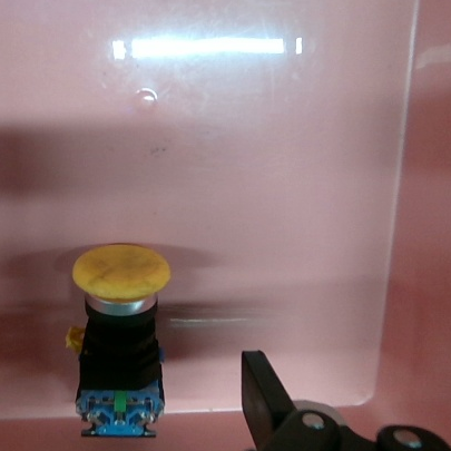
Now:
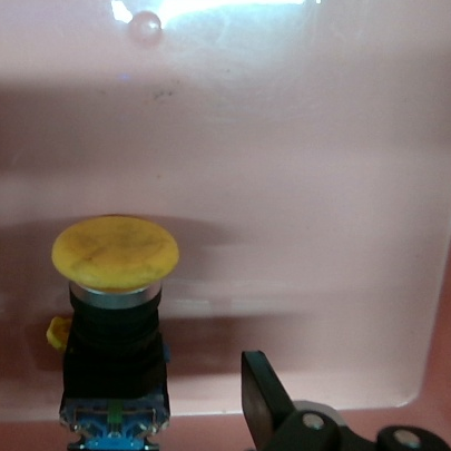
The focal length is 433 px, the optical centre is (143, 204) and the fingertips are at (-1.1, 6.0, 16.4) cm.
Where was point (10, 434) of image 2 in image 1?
[34, 422]
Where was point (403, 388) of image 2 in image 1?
[361, 388]
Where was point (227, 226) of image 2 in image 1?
[210, 252]
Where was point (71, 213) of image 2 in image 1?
[87, 240]
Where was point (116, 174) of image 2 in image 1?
[122, 211]
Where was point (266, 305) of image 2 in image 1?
[243, 314]
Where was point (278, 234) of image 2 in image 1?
[252, 258]
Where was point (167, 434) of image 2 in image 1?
[163, 423]
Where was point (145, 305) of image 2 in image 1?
[144, 313]
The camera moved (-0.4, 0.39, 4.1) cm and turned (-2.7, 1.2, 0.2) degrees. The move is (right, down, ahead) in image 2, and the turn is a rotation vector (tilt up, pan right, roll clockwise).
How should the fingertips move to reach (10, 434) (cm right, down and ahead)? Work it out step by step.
In image 1: (34, 422)
Lens distortion: small
Without the rotation = (34, 422) rotated by (2.7, -1.2, -0.2) degrees = (28, 398)
Shift in y = 398 − 434 = -36 px
Pixels from centre = 398 − 204 = 194 px
Depth = (focal length × move down − pixels from centre × move ahead) ÷ shift = (433 × 0.39 − 194 × 4.1) ÷ (-36) = (168.87 − 795.4) ÷ (-36) = -626.53 ÷ (-36) = 17.4 cm
Right of the camera ≈ -5.4 cm
Down from the camera ≈ 9.4 cm
Offset = (right, down, depth) − fingertips = (-5.4, 9.4, 17.4) − (-1.1, 6.0, 16.4) = (-4.3, 3.4, 1.0) cm
Is that point where the fingertips would close? no
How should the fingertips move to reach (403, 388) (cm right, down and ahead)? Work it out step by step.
In image 1: (361, 388)
Lens distortion: small
Without the rotation = (361, 388) rotated by (2.7, -1.2, -0.2) degrees = (346, 362)
Shift in x = 346 − 403 = -57 px
Pixels from centre = 346 − 143 = 203 px
Depth = (focal length × move right − pixels from centre × move ahead) ÷ shift = (433 × (-0.4) − 203 × 4.1) ÷ (-57) = (-173.2 − 832.3) ÷ (-57) = -1005.5 ÷ (-57) = 17.6 cm
Right of the camera ≈ 10.8 cm
Down from the camera ≈ 7.5 cm
Offset = (right, down, depth) − fingertips = (10.8, 7.5, 17.6) − (-1.1, 6.0, 16.4) = (11.9, 1.5, 1.2) cm
Is that point where the fingertips would close? no
